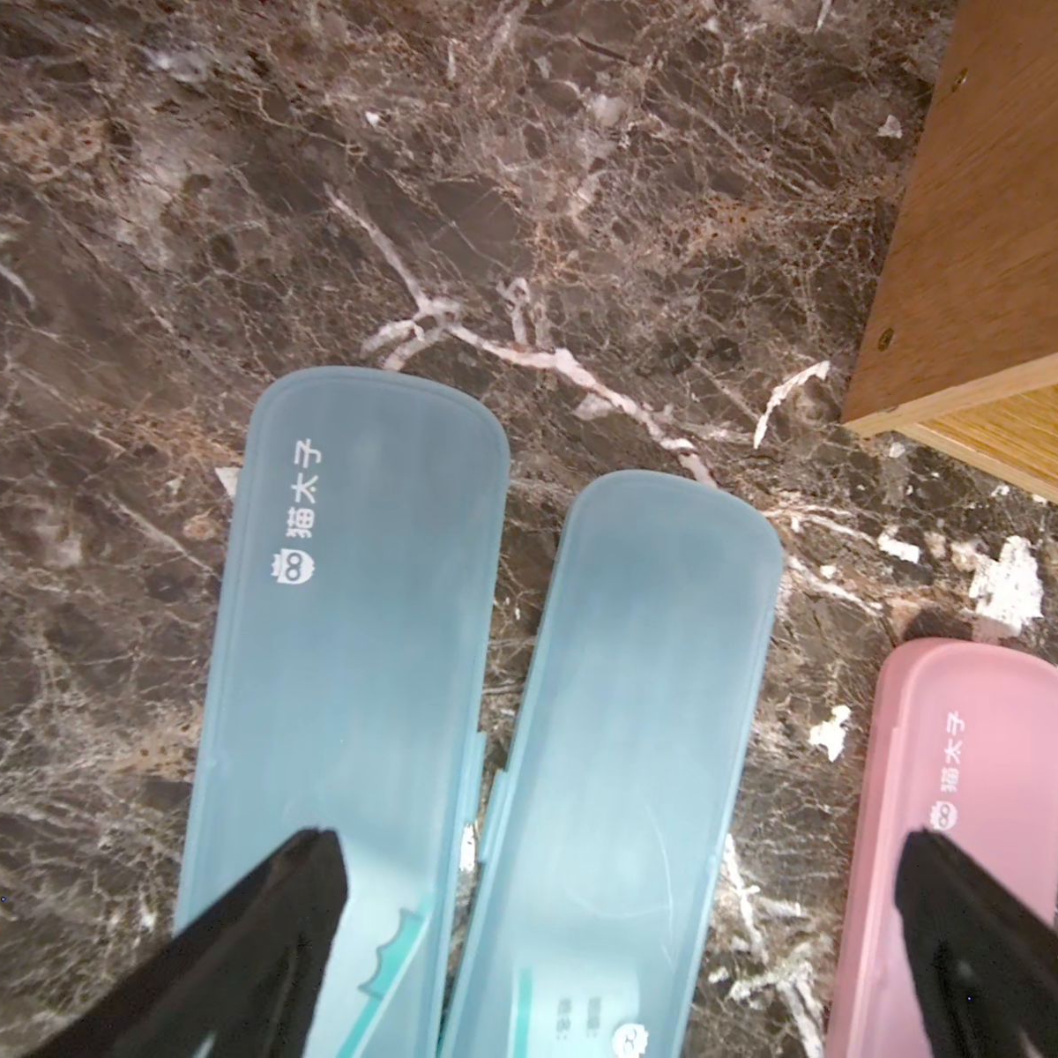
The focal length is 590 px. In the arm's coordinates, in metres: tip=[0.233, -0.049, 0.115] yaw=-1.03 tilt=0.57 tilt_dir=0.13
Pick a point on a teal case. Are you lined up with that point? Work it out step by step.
Teal case: pixel (351, 637)
Spot straight below the gripper: (546, 716)
Error right in the image ≈ -0.056 m
Error up in the image ≈ 0.025 m
Image right, in the arm's axes = (cos(yaw), sin(yaw)) = (cos(-1.03), sin(-1.03)) = (0.515, -0.857)
Image up, in the arm's axes = (-sin(yaw), cos(yaw)) = (0.857, 0.515)
Move = error right · image right + error up · image up = -0.056 · (0.515, -0.857) + 0.025 · (0.857, 0.515) = (-0.007, 0.061) m
New position = tip + move = (0.233, -0.049) + (-0.007, 0.061) = (0.226, 0.012) m
Length of the move = √((-0.007)² + 0.061²) = 0.061 m
Lined up (within 0.02 m)? 0.061 ≥ 0.02, so no
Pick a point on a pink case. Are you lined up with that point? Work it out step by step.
Pink case: pixel (974, 714)
Spot straight below the gripper: (546, 716)
Error right in the image ≈ 0.150 m
Error up in the image ≈ -0.007 m
Image right, in the arm's axes = (cos(yaw), sin(yaw)) = (cos(-1.03), sin(-1.03)) = (0.515, -0.857)
Image up, in the arm's axes = (-sin(yaw), cos(yaw)) = (0.857, 0.515)
Move = error right · image right + error up · image up = 0.150 · (0.515, -0.857) + (-0.007) · (0.857, 0.515) = (0.071, -0.132) m
New position = tip + move = (0.233, -0.049) + (0.071, -0.132) = (0.304, -0.181) m
Length of the move = √(0.071² + (-0.132)²) = 0.150 m
Lined up (within 0.02 m)? 0.150 ≥ 0.02, so no
